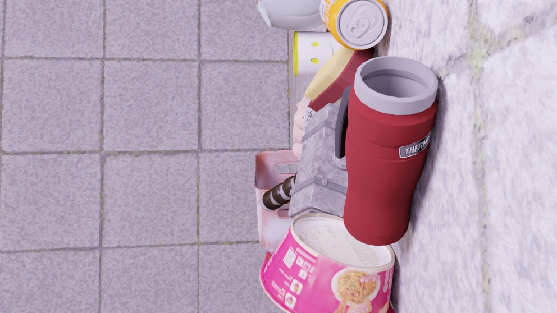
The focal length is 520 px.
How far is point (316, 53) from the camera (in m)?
0.91
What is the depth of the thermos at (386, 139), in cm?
54.0
